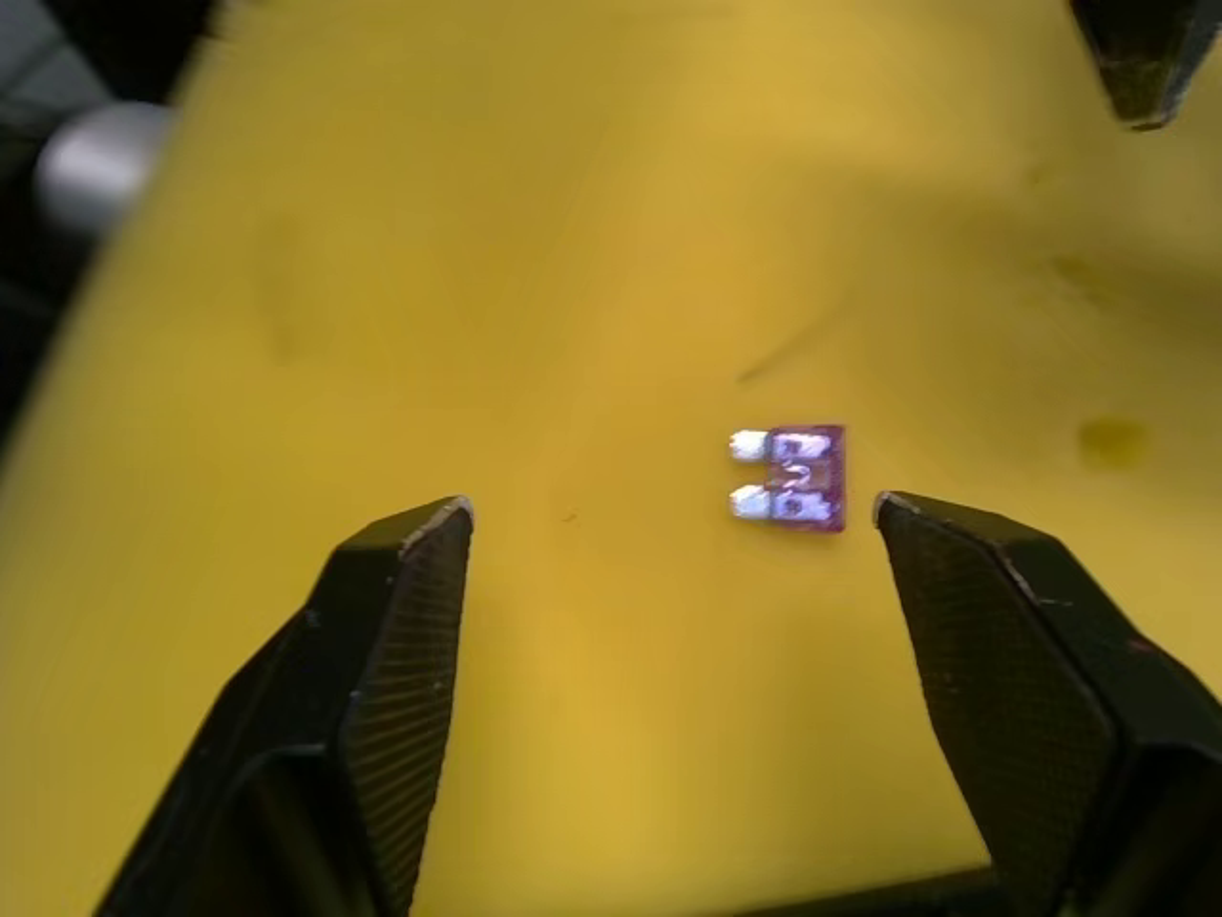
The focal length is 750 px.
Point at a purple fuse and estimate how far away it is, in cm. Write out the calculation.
Position in the image: (799, 478)
Edges: (787, 428), (787, 526)
Apparent size = 526 - 428 = 98 px
Physical size ≈ 1.7 cm
Depth = focal length · physical size / apparent size = 750 · 1.7 / 98 = 13.0 cm
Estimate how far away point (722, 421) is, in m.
0.131
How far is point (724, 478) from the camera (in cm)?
12.8
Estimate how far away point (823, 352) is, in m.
0.135
